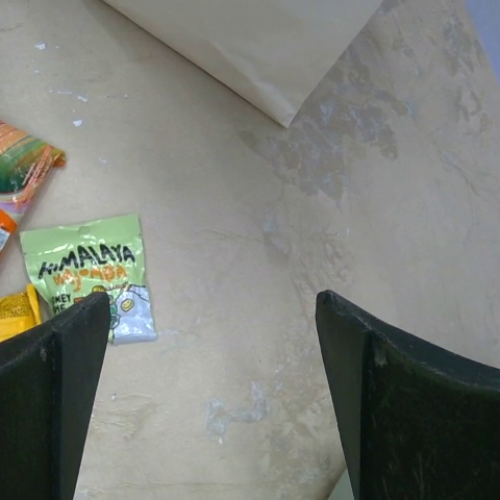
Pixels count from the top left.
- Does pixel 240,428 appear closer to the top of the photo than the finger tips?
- no
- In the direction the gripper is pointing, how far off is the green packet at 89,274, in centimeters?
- about 10 centimeters
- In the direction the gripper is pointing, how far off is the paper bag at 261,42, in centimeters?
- about 23 centimeters
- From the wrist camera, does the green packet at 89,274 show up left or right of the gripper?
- left
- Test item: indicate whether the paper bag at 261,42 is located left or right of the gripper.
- right
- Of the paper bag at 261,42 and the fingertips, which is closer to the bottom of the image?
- the fingertips
